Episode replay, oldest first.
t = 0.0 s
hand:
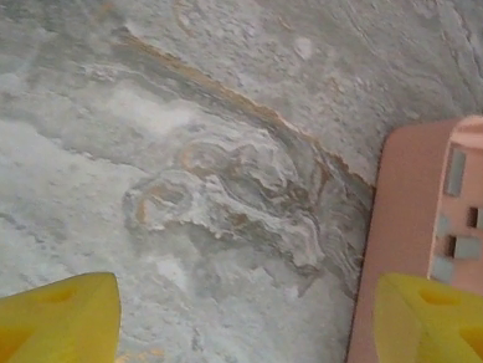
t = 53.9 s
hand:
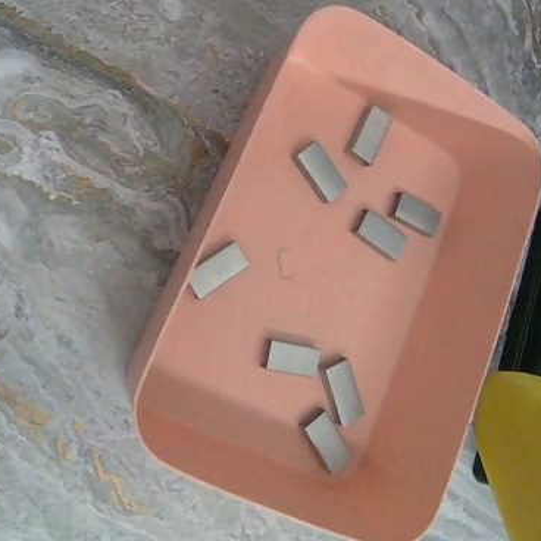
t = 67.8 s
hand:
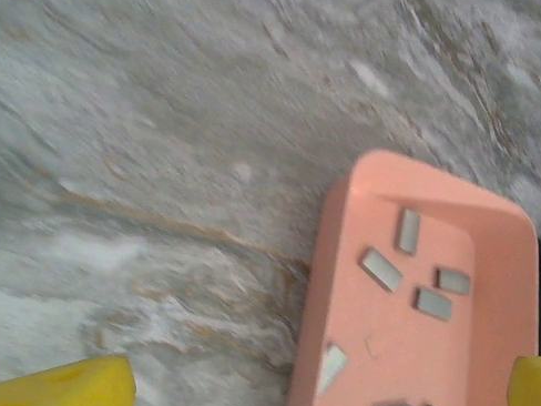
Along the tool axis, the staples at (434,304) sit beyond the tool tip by 0.146 metres.
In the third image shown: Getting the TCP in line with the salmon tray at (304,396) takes 0.007 metres left and 0.084 metres down.
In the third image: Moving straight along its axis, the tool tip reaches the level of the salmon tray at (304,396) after 0.072 metres.
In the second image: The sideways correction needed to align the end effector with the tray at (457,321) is 0.109 metres right.
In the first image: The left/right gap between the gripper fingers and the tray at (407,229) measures 0.075 metres right.
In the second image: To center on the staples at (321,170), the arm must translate right.
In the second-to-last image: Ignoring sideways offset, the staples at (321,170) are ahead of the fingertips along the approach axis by 0.165 metres.
